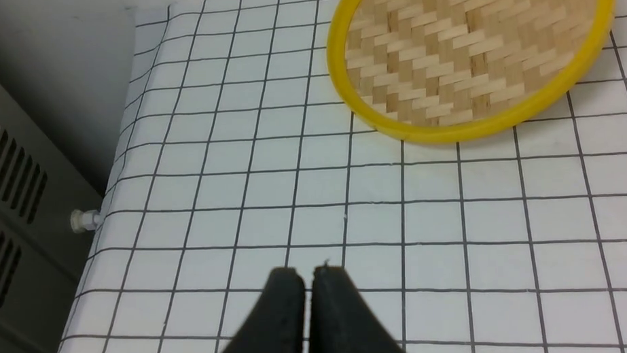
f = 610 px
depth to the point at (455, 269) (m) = 0.48
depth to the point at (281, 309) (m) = 0.10
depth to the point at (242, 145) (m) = 0.60
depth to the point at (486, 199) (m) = 0.51
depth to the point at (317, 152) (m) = 0.58
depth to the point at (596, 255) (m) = 0.46
